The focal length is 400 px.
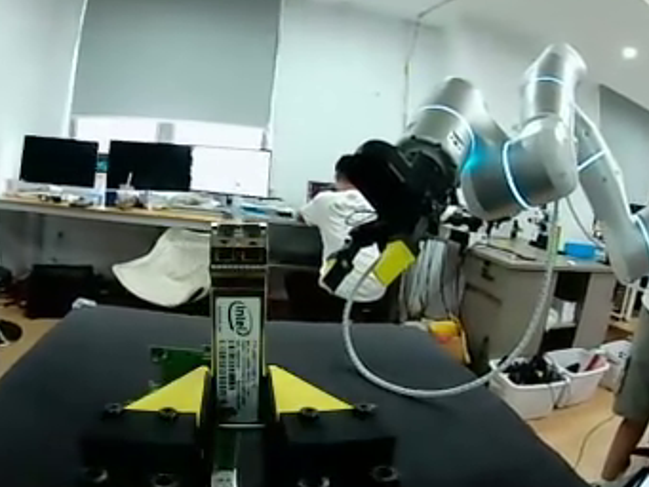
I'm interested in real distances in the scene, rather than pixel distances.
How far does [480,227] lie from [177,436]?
235.5 cm

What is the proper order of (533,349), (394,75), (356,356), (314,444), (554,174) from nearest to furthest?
(314,444) → (554,174) → (356,356) → (533,349) → (394,75)

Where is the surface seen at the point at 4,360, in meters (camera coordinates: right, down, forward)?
(-1.531, 0.625, 1.452)

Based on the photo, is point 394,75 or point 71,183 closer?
point 71,183

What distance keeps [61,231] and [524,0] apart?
4030 millimetres

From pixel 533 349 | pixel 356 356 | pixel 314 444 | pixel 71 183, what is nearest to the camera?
pixel 314 444

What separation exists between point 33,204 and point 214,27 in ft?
6.299

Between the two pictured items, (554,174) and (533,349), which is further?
(533,349)

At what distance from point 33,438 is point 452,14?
3.667m

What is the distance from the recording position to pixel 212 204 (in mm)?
2609

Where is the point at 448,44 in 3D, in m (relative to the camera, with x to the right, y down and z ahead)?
(1.165, -1.685, 3.101)

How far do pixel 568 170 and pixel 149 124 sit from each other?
2973 mm

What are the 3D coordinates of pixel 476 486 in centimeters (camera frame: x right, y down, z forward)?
(17.4, 25.1, 34.4)

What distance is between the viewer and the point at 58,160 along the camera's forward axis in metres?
2.398

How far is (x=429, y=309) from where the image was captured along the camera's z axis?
263.0cm

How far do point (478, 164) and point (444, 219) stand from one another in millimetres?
1828

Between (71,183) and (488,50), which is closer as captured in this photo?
(71,183)

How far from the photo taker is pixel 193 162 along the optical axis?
268.4 centimetres

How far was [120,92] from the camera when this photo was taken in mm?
2691

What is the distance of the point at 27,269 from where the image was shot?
2565 mm

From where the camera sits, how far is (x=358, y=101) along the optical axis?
3076 mm

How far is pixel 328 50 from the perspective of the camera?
9.707ft

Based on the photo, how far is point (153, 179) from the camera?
2.533 meters
